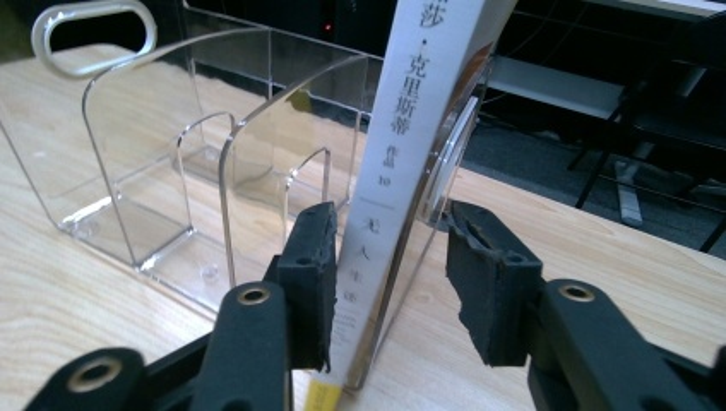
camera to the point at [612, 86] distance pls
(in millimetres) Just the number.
1615

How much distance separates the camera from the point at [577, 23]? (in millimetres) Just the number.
1521

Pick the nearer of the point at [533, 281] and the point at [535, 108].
point at [533, 281]

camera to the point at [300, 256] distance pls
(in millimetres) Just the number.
76

